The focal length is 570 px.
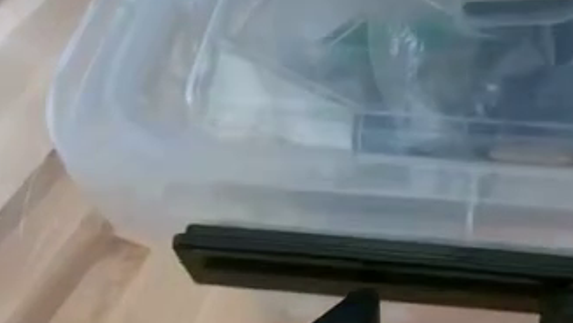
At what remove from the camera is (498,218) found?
11.4cm

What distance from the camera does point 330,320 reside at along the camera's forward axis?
88 millimetres

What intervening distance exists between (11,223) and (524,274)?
0.30 meters

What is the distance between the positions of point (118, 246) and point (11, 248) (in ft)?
0.18

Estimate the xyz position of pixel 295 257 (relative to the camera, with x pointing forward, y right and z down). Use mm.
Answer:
(120, 2, 20)

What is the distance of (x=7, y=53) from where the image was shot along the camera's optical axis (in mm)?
423

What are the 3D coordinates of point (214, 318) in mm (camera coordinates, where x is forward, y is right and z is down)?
(278, -34, 76)

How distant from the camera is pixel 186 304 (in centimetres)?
28.5

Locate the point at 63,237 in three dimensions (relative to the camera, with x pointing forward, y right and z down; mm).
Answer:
(320, -115, 41)

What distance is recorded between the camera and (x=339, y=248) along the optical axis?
118mm

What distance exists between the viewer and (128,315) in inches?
11.27

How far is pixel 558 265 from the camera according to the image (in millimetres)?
106

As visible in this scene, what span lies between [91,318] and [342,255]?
0.21 meters

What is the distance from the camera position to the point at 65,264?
1.016ft

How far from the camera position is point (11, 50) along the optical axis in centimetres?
42.5
